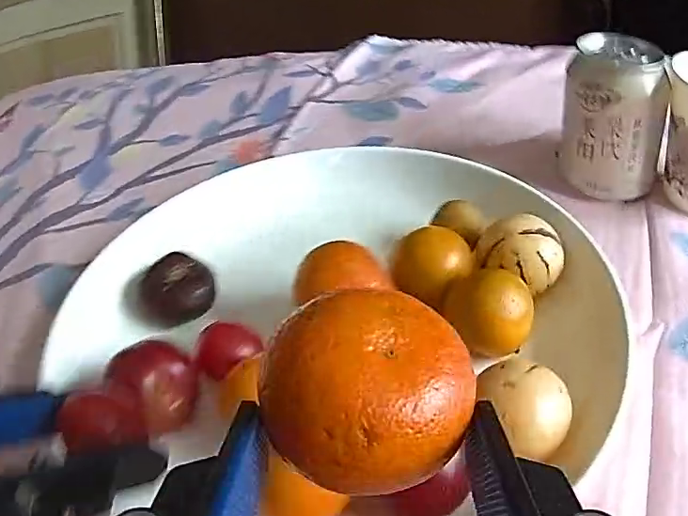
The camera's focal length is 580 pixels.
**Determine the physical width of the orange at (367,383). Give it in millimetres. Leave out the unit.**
42

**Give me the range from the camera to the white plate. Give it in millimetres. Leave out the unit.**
328

